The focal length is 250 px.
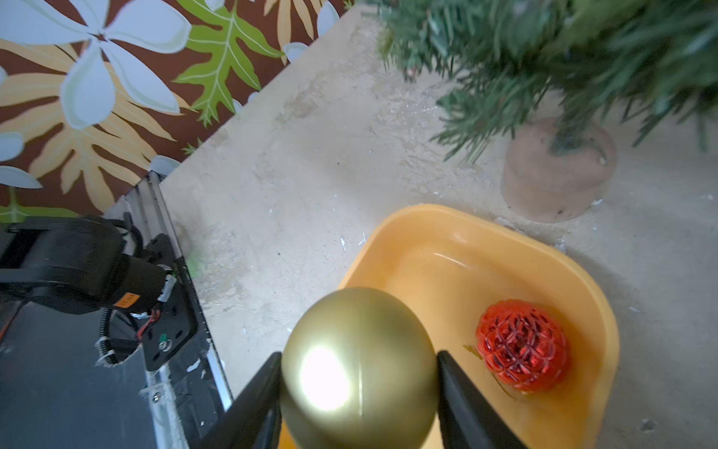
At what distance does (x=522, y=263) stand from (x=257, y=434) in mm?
193

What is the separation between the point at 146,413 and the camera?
0.939 feet

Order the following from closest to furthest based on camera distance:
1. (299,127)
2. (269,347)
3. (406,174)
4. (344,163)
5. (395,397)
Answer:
(395,397) → (269,347) → (406,174) → (344,163) → (299,127)

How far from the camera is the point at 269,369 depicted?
8.0 centimetres

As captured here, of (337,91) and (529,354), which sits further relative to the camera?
(337,91)

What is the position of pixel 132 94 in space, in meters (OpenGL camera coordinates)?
(-0.409, 0.219, -0.458)

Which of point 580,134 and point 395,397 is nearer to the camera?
point 395,397

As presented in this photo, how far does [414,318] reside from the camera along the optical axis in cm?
8.8

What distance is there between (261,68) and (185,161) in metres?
0.26

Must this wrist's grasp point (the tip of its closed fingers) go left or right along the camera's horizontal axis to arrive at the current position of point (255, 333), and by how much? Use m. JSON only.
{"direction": "left", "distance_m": 0.117}

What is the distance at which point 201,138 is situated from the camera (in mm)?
570

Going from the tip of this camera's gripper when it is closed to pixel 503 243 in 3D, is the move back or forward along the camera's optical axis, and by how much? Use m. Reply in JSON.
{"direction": "forward", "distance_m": 0.092}

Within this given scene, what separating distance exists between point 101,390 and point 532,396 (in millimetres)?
483

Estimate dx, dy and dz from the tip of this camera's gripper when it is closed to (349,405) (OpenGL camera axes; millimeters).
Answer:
(-3, 4, 26)

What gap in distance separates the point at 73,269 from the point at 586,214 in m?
0.49

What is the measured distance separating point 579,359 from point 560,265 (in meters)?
0.05

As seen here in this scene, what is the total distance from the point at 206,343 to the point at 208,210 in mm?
205

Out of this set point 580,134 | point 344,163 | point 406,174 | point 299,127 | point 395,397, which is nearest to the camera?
point 395,397

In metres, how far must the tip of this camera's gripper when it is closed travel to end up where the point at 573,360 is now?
0.15

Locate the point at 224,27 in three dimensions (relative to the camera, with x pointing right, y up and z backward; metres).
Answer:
(-0.261, 0.361, -0.496)

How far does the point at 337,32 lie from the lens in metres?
0.54

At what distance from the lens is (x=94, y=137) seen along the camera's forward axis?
1.491ft

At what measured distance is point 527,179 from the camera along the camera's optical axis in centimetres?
21.4

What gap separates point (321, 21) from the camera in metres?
0.61

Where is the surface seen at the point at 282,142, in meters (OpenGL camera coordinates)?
(-0.128, 0.130, -0.432)

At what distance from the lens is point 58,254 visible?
247mm

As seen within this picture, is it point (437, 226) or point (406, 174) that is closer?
point (437, 226)
